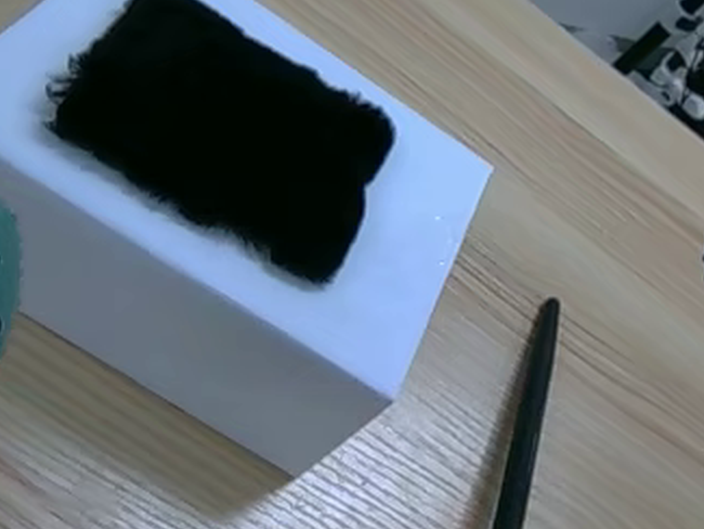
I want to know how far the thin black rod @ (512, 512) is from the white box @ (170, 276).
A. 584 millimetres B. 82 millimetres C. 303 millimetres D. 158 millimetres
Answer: D
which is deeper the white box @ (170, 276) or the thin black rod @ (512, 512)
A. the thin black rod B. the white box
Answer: A
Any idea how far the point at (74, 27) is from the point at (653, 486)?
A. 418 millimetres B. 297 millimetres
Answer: B
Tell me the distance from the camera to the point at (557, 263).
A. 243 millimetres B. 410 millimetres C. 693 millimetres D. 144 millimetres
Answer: B
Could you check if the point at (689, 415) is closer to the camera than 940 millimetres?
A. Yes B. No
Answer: A
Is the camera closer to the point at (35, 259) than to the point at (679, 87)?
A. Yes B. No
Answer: A
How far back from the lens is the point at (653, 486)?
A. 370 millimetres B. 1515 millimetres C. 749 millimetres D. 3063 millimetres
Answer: A
